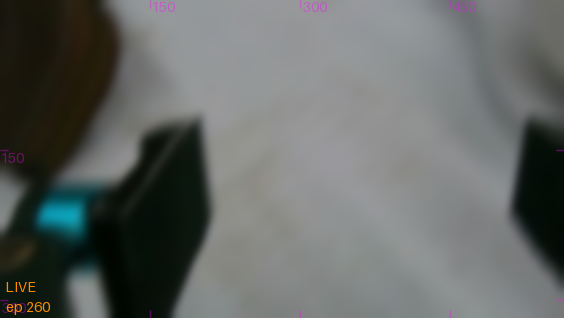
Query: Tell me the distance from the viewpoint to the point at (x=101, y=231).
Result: ~75 millimeters.
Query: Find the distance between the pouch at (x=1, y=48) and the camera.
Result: ~200 millimeters.
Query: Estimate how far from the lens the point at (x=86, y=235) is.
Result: ~82 millimeters.
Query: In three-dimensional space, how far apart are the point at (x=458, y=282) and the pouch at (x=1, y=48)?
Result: ~198 millimeters.
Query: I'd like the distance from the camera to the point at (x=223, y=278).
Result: ~160 millimeters.
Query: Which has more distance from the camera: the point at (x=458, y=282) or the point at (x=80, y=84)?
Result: The point at (x=80, y=84).
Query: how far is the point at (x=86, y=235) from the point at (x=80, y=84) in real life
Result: ~126 millimeters.
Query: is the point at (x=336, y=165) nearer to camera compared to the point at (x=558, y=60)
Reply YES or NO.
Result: NO.
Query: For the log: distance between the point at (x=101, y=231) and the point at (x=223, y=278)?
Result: ~91 millimeters.
